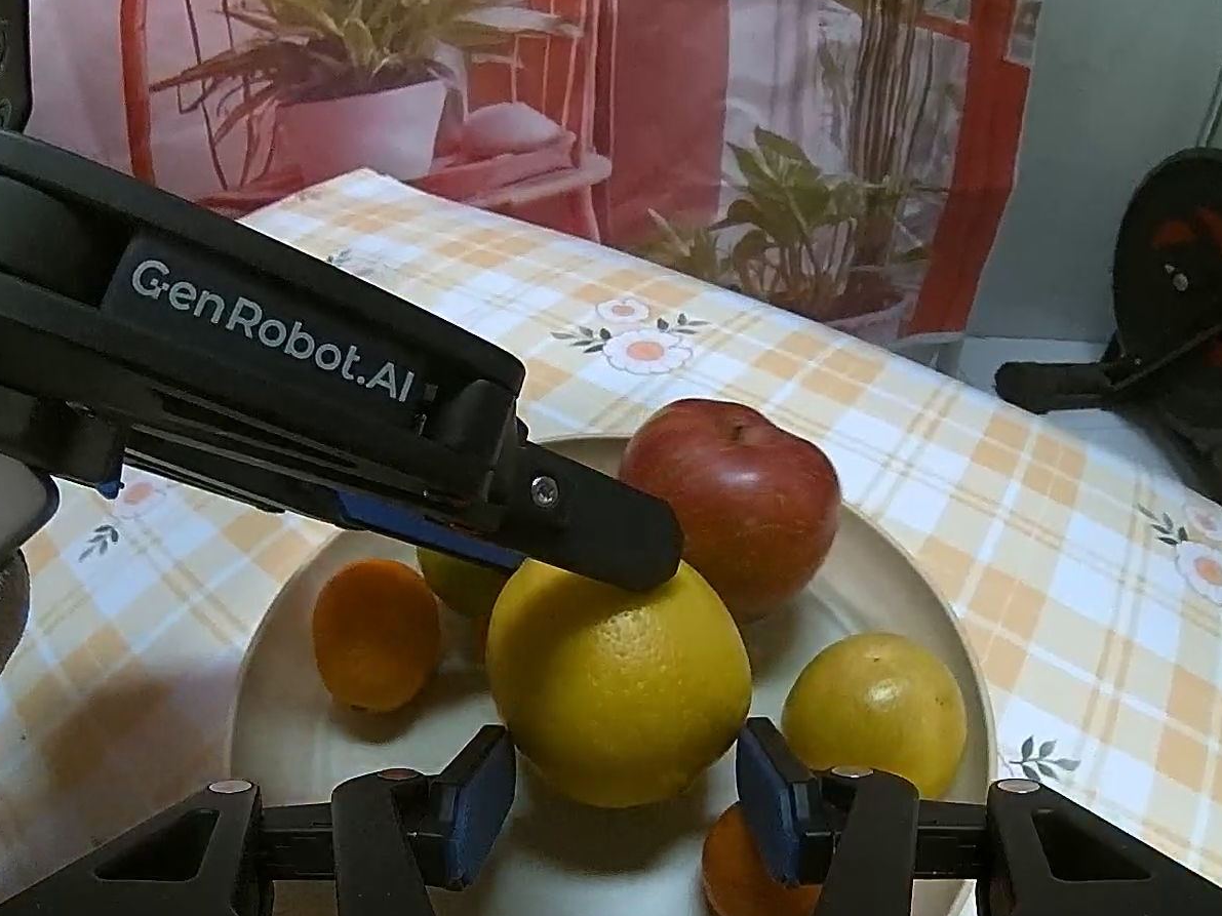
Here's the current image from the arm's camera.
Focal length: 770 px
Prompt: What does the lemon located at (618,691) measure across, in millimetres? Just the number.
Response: 49

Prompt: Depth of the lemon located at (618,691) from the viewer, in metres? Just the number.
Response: 0.131

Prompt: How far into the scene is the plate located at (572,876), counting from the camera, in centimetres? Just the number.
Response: 17.5

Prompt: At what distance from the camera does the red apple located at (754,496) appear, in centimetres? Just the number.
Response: 18.3

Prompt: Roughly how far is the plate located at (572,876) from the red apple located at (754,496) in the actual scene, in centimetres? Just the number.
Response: 10.2

